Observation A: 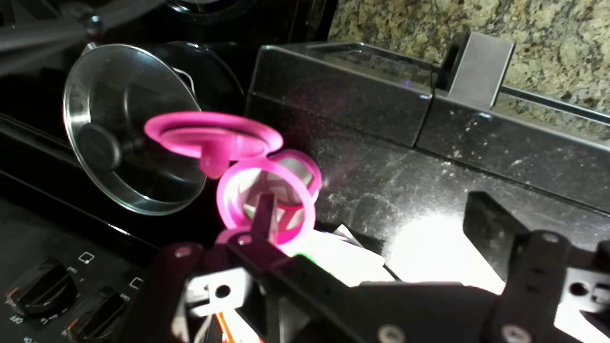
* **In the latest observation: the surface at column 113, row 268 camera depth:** 405 mm
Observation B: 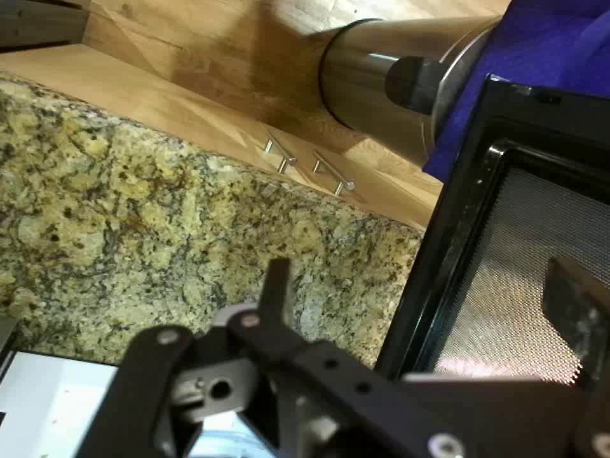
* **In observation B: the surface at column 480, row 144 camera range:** 424 mm
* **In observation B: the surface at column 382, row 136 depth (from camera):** 941 mm
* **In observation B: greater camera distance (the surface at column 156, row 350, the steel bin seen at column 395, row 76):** the steel bin seen at column 395, row 76
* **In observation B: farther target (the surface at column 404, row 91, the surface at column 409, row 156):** the surface at column 409, row 156
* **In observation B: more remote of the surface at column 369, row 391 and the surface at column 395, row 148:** the surface at column 395, row 148
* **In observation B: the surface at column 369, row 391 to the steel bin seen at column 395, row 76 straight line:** 724 mm
